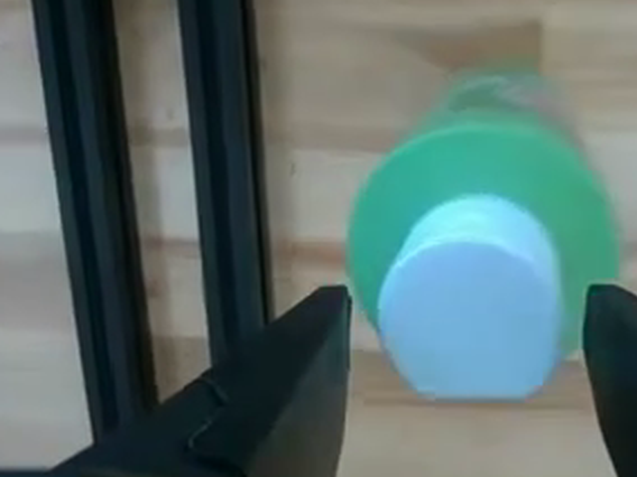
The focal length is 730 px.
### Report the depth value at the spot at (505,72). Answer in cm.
24.1

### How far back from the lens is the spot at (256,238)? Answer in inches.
11.0

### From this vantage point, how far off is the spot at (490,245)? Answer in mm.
104

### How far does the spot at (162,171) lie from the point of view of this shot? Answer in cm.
28.9

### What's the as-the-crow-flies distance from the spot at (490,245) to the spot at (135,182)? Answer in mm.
213

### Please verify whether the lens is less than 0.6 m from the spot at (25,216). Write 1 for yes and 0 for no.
1

